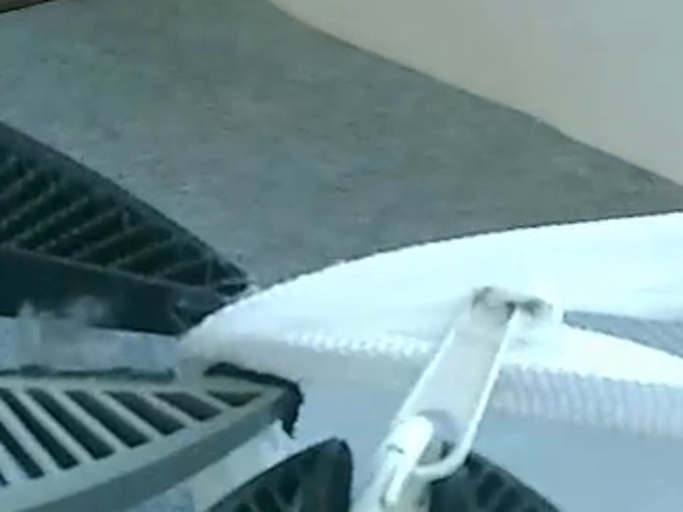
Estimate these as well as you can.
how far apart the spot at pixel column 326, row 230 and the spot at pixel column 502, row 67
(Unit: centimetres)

I'd say 19.9 centimeters.

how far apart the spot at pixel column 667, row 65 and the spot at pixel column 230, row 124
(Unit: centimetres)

I'd say 26.1 centimeters.

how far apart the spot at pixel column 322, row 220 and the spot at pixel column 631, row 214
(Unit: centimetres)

I'd say 17.3 centimeters.

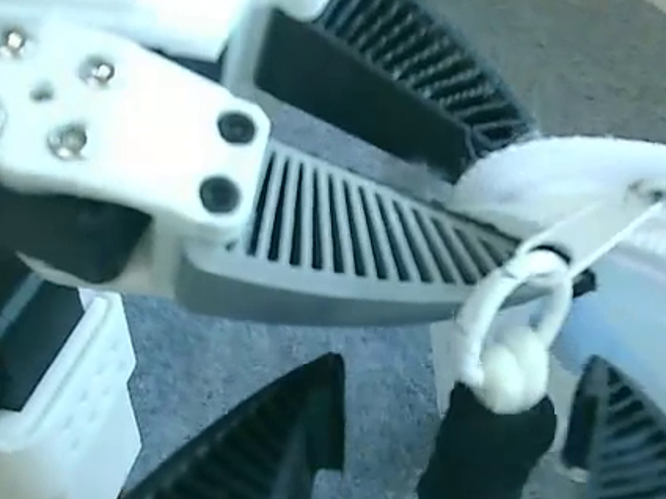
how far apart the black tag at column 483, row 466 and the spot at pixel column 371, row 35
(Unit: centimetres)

I'd say 8.0 centimeters.

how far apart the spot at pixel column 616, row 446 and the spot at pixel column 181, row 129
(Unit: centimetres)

I'd say 7.5 centimeters.

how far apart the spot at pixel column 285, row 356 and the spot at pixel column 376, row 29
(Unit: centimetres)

I'd say 20.7 centimeters.

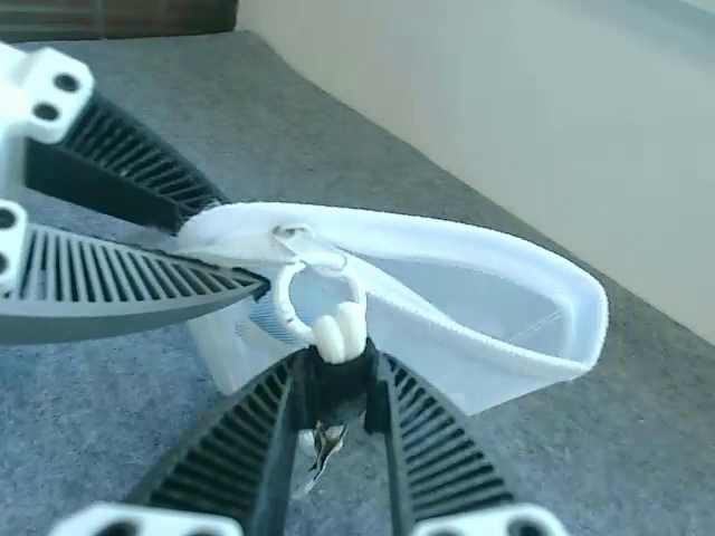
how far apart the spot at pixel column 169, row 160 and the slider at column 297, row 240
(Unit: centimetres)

I'd say 4.7 centimeters.

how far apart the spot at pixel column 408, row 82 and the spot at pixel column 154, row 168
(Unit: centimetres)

I'd say 48.7 centimeters.

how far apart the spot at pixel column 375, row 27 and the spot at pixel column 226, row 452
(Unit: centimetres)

I'd say 59.0 centimeters.

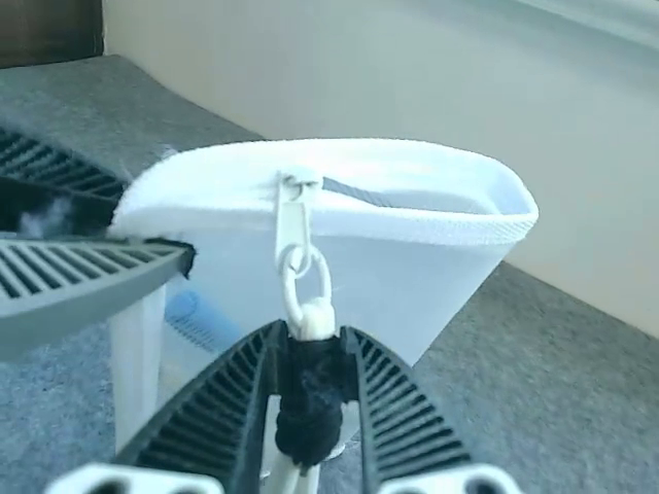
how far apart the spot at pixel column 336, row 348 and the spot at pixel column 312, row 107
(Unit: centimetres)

I'd say 47.9 centimeters.

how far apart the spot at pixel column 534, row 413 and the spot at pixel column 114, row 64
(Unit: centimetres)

I'd say 70.1 centimeters.

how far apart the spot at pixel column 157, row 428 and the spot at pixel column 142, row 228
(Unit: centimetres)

I'd say 5.4 centimeters.

